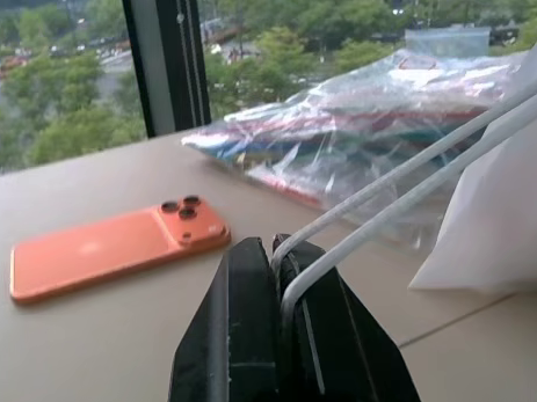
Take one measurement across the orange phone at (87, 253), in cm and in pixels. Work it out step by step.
Physical size ≈ 17.3 cm
Edge pixels: (10, 277), (218, 215)
Apparent size = √((218 − 10)² + (277 − 215)²) = 217 px
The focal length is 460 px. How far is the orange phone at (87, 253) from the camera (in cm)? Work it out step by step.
Depth = focal length × physical size ÷ apparent size = 460 × 17.3 ÷ 217 = 36.7 cm
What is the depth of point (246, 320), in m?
0.066
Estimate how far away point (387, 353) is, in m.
0.064
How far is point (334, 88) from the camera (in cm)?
51.9
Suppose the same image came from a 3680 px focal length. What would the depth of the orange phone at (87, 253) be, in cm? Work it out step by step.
Depth = focal length × physical size ÷ apparent size = 3680 × 17.3 ÷ 217 = 293.4 cm
